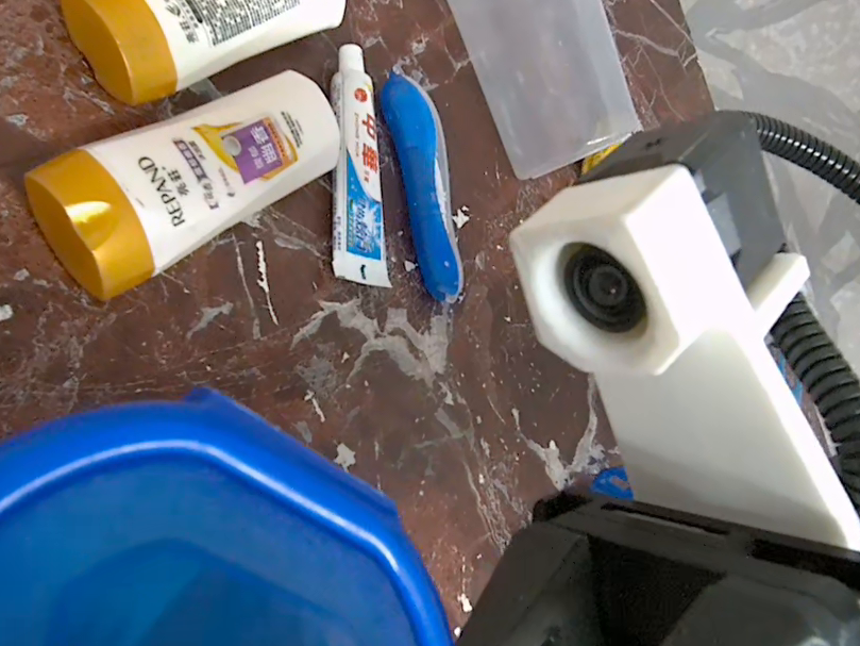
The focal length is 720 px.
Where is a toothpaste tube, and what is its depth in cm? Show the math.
Location: (358, 179)
Edges: (345, 45), (361, 282)
Apparent size = sqrt((361 - 345)**2 + (282 - 45)**2) = 238 px
True size ~ 10.5 cm
Distance from the camera = focal length * true size / apparent size = 720 * 10.5 / 238 = 31.8 cm
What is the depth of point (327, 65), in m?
0.335
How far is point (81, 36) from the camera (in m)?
0.244
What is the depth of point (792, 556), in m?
0.142
